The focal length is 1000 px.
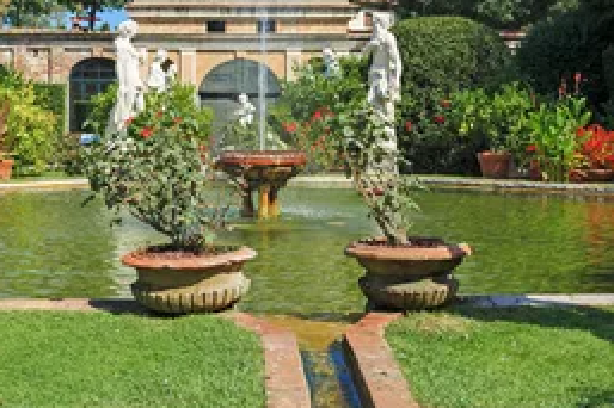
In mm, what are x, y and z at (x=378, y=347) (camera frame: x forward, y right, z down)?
(4892, 339, 683)

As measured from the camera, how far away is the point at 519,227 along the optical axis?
10.4 meters

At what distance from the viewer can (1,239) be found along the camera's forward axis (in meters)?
9.30

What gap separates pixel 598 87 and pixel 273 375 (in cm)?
1646

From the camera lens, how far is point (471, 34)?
1893cm

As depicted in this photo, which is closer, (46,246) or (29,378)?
(29,378)

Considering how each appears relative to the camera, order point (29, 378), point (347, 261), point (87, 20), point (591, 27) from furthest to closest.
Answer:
1. point (87, 20)
2. point (591, 27)
3. point (347, 261)
4. point (29, 378)

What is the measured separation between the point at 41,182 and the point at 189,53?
14.2 meters

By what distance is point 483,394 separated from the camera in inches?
164

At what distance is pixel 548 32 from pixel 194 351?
16723 mm

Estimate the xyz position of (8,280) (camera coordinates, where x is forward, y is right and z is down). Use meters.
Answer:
(7.32, -2.21, 0.56)

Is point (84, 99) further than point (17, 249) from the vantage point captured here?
Yes

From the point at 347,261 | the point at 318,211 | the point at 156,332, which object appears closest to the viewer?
the point at 156,332

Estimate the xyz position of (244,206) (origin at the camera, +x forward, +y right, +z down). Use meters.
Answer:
(11.13, -0.70, 0.02)

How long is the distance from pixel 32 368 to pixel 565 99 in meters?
14.0

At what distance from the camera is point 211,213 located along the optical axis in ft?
20.2

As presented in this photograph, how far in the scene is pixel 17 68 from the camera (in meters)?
29.1

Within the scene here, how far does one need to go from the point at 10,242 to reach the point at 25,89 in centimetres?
1035

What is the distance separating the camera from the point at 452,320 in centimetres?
550

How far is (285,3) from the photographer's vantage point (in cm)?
2796

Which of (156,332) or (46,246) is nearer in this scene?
(156,332)

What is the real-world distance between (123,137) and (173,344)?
2392 mm

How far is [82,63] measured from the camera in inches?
1160
